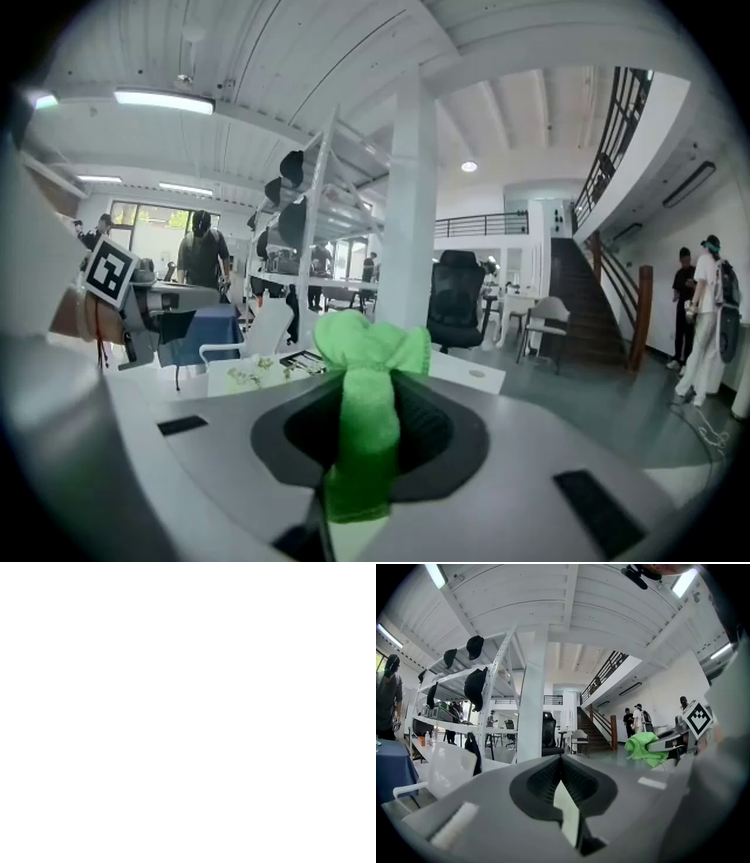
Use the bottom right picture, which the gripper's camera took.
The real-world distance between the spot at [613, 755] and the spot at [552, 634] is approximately 3.45 meters.
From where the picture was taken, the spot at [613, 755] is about 2.42 meters away.
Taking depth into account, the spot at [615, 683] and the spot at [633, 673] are 0.76 meters apart.
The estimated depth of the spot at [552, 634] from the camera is 1.24 meters.
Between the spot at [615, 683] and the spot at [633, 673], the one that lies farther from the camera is the spot at [615, 683].
